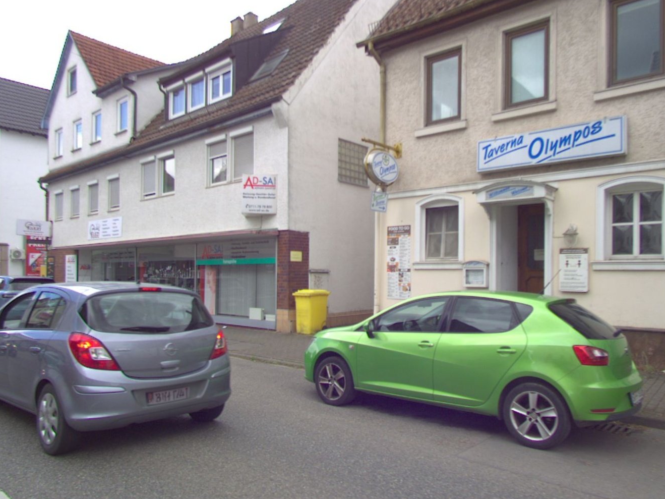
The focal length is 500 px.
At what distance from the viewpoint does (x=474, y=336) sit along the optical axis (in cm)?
500

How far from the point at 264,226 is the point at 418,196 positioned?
15.6 ft

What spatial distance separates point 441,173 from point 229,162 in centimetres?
700

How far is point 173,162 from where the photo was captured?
55.0ft

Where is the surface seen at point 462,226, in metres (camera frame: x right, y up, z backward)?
(2.48, 0.43, -9.57)

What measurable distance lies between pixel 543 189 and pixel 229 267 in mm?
9756

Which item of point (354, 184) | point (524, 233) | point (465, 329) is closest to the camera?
point (465, 329)

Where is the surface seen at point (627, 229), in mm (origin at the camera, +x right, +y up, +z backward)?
(4682, 304, -7952)

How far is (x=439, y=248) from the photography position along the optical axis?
1008cm

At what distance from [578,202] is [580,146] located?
871 mm

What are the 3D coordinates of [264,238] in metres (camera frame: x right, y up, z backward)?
(-1.89, 0.29, -13.97)

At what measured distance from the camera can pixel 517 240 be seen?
32.6ft

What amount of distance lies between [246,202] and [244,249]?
181 centimetres

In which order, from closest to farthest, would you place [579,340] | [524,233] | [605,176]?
[579,340] < [605,176] < [524,233]

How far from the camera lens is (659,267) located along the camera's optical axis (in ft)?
24.4

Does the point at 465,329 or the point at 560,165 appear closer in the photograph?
the point at 465,329

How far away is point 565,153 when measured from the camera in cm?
828

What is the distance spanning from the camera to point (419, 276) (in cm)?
1020

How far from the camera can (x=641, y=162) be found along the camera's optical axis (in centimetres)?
764

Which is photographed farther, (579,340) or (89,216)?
(89,216)

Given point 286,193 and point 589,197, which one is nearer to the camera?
point 589,197

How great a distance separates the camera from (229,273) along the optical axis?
49.8 feet

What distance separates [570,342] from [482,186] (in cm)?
477
